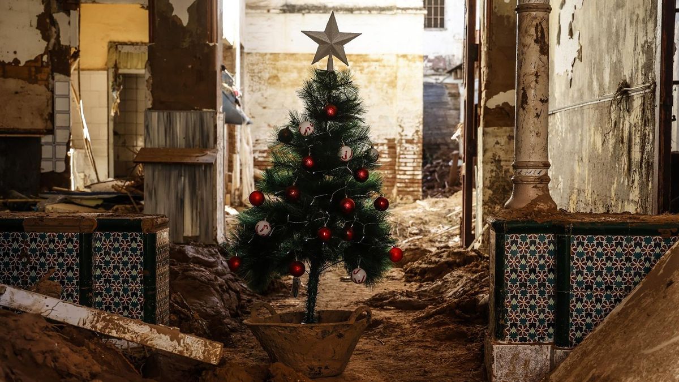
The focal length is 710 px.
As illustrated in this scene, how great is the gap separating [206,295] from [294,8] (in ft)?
40.6

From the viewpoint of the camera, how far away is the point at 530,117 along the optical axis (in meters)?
4.70

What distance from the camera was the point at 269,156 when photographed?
17.5 ft

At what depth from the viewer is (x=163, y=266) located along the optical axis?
15.0ft

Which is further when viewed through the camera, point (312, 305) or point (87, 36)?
point (87, 36)

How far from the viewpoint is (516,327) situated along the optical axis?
14.2 ft

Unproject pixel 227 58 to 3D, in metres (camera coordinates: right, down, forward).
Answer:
(-2.38, -2.83, 15.12)

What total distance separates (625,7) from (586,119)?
1.47m

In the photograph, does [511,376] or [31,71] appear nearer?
[511,376]

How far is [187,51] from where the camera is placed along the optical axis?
336 inches

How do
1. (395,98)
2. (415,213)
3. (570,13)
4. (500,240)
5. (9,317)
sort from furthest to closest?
(395,98)
(415,213)
(570,13)
(500,240)
(9,317)

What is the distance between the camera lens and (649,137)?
5.67 m

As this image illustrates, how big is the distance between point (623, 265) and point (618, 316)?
0.35m

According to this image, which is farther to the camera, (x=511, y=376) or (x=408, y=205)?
(x=408, y=205)

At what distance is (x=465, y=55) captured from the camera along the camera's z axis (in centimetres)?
982

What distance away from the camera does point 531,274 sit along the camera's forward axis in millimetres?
4297

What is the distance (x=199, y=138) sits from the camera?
854 cm

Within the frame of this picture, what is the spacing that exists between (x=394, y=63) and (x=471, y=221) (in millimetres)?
8357

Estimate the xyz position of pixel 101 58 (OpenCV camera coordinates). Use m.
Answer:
(-4.91, -2.73, 14.69)

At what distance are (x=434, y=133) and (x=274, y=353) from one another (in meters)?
19.7

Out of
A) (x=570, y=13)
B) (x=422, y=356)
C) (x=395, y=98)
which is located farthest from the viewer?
(x=395, y=98)

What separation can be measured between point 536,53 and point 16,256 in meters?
3.53

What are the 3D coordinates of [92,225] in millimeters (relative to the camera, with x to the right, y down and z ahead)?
(-1495, 209, 4305)
